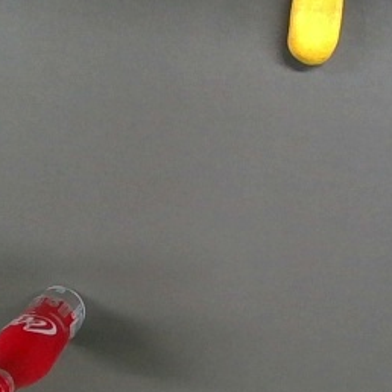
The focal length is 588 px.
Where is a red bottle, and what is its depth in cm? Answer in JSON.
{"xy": [28, 348], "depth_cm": 46.8}
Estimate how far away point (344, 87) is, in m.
0.563
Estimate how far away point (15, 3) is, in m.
0.549
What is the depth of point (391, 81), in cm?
56.2
